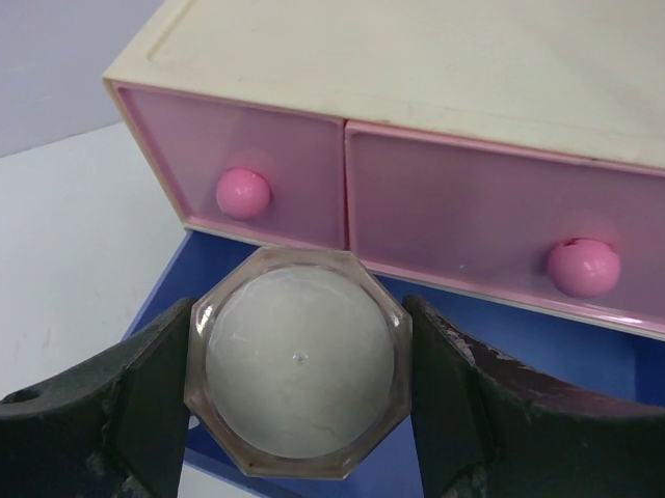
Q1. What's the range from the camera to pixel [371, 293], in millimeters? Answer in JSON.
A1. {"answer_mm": 128}

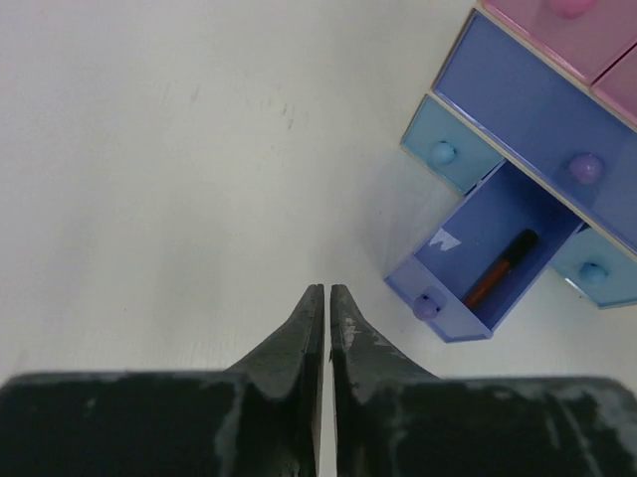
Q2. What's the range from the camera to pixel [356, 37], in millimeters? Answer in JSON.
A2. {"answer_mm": 420}

